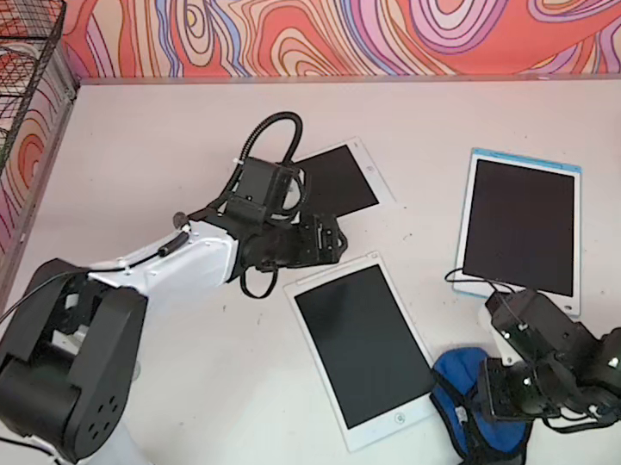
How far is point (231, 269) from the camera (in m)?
0.666
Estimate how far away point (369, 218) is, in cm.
103.5
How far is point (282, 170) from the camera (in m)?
0.765
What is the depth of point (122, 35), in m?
1.188
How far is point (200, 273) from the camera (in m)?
0.616
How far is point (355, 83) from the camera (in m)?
1.262
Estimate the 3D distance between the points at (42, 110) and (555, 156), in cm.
94.1
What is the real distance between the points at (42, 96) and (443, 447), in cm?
92.2
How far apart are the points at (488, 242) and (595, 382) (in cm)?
42.6
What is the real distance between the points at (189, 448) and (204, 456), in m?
0.024
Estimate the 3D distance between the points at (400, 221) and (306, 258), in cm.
24.3
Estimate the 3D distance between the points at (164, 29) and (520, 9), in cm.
66.1
